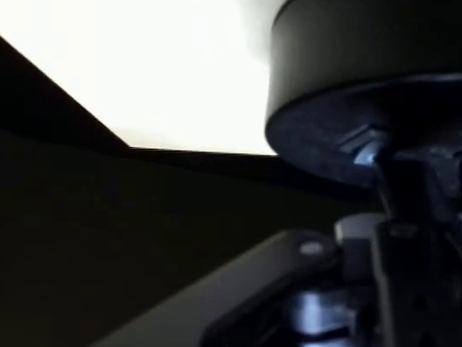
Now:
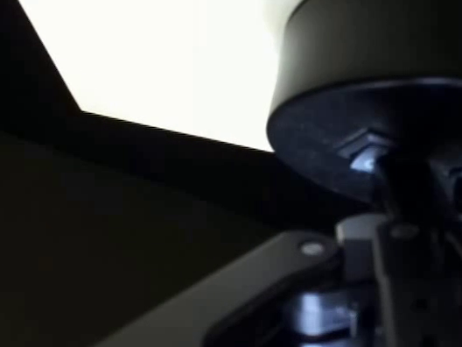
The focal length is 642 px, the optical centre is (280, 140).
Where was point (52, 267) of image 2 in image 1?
[168, 274]
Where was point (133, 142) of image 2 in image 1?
hidden
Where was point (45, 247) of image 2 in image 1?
[159, 256]
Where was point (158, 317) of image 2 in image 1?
on the gripper
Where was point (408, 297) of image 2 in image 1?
on the gripper
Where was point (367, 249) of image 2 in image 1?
on the gripper
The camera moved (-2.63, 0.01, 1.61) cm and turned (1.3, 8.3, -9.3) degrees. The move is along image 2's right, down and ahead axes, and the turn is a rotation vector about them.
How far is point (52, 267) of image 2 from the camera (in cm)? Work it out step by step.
Same point in image 1: (168, 274)
Lens distortion: small
With the camera's turn undone = (168, 274) rotated by (-1.3, -8.3, 9.3) degrees = (46, 266)
Shift in x = 46 - 52 = -6 px, too small to triangulate
Depth by eye ≈ 209.7 cm
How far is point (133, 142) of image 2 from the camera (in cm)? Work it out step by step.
Same point in image 1: hidden, so can't triangulate
Depth by eye ≈ 209.8 cm
